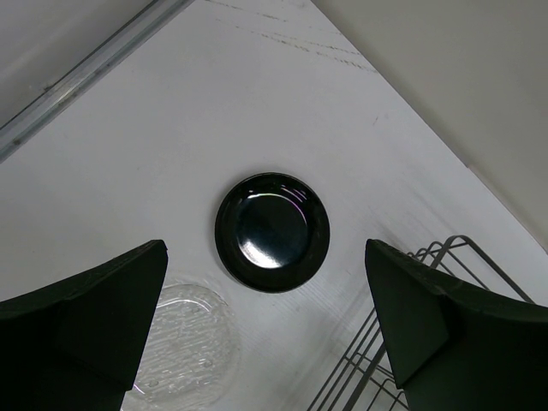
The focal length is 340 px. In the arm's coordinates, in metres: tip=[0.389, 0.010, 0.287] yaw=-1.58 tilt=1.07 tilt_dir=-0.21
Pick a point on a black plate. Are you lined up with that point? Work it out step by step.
Black plate: pixel (272, 223)
Spot straight below the gripper: (198, 255)
Offset right in the picture ≈ 0.092 m
Offset up in the picture ≈ 0.040 m
Picture right, in the arm's axes = (cos(yaw), sin(yaw)) = (cos(-1.58), sin(-1.58)) = (-0.009, -1.000)
Picture up, in the arm's axes = (-sin(yaw), cos(yaw)) = (1.000, -0.009)
Move = offset right × picture right + offset up × picture up = 0.092 × (-0.009, -1.000) + 0.040 × (1.000, -0.009) = (0.039, -0.092) m
Goal = tip + move = (0.389, 0.010) + (0.039, -0.092) = (0.428, -0.082) m
Distance to move = √(0.039² + (-0.092)²) = 0.100 m
Lined up (within 0.02 m)? 0.100 ≥ 0.02, so no
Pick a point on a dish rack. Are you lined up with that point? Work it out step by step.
Dish rack: pixel (360, 383)
Spot straight below the gripper: (198, 255)
Offset right in the picture ≈ 0.151 m
Offset up in the picture ≈ -0.131 m
Picture right, in the arm's axes = (cos(yaw), sin(yaw)) = (cos(-1.58), sin(-1.58)) = (-0.009, -1.000)
Picture up, in the arm's axes = (-sin(yaw), cos(yaw)) = (1.000, -0.009)
Move = offset right × picture right + offset up × picture up = 0.151 × (-0.009, -1.000) + (-0.131) × (1.000, -0.009) = (-0.132, -0.150) m
Goal = tip + move = (0.389, 0.010) + (-0.132, -0.150) = (0.257, -0.140) m
Distance to move = √((-0.132)² + (-0.150)²) = 0.200 m
Lined up (within 0.02 m)? 0.200 ≥ 0.02, so no
